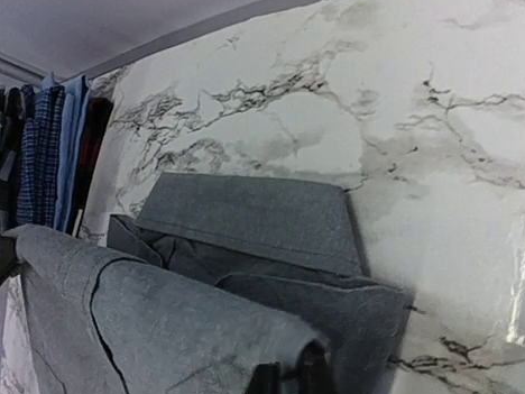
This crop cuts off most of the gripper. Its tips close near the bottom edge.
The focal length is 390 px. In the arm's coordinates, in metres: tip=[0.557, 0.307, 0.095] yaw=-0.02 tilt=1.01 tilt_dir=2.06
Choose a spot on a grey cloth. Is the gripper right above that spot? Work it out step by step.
Grey cloth: at (272, 241)
Going straight down, the gripper lands at: (389, 354)
Error right in the image ~ -0.057 m
Error up in the image ~ 0.059 m
Image right, in the arm's axes = (cos(yaw), sin(yaw)) = (cos(-0.02), sin(-0.02)) = (1.000, -0.020)
Image up, in the arm's axes = (-sin(yaw), cos(yaw)) = (0.020, 1.000)
Move = error right * image right + error up * image up = -0.057 * (1.000, -0.020) + 0.059 * (0.020, 1.000) = (-0.056, 0.060) m
Goal = tip + move = (0.557, 0.307) + (-0.056, 0.060) = (0.501, 0.367) m
Distance to move = sqrt((-0.056)**2 + 0.060**2) = 0.082 m
Lined up (within 0.02 m)? 0.082 >= 0.02, so no
